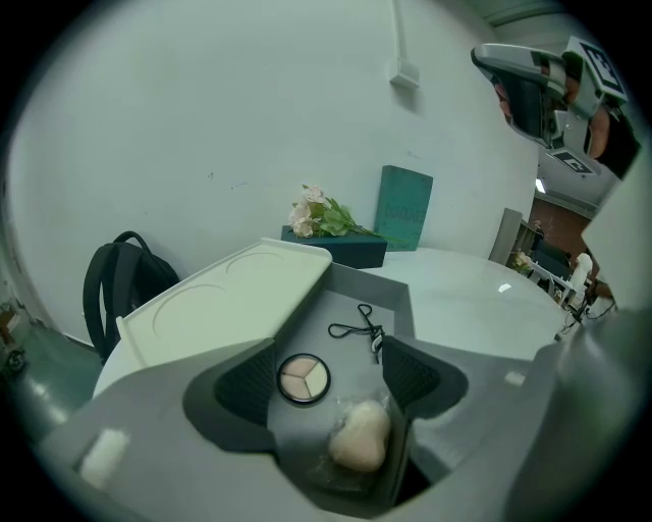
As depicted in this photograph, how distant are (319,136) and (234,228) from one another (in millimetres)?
329

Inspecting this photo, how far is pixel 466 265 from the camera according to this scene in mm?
424

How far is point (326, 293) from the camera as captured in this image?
0.25m

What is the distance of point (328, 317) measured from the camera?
210 mm

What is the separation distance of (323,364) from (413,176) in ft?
1.58

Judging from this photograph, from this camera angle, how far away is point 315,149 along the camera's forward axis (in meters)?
0.34

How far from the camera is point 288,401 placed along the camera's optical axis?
0.12 meters

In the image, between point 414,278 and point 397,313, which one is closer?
point 397,313

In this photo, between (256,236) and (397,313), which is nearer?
(397,313)

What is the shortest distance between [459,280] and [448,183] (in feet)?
1.32

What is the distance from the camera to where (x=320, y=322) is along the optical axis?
200mm

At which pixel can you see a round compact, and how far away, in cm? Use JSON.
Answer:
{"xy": [304, 378], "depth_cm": 13.0}

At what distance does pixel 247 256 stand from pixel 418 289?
12.95 inches

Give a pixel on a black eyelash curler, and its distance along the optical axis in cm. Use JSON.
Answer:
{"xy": [359, 327], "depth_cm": 19.8}

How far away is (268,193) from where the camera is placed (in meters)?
0.36

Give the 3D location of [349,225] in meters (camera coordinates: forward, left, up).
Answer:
(0.345, -0.051, 0.086)

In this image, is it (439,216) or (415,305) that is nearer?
(415,305)

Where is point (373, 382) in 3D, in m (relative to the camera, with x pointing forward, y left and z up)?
(0.134, -0.048, -0.125)

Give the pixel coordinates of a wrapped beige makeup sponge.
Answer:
(359,437)

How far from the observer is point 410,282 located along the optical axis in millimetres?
312
